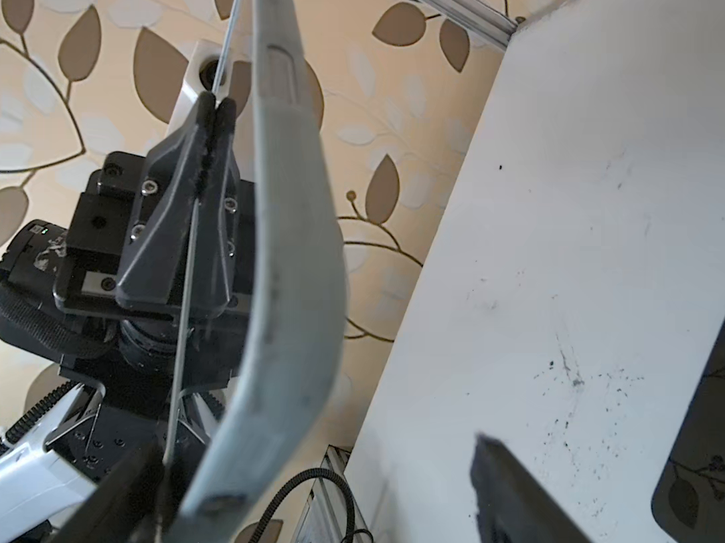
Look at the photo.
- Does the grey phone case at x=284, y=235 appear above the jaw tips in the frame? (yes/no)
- Yes
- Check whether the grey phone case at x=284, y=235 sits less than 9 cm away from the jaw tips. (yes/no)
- Yes
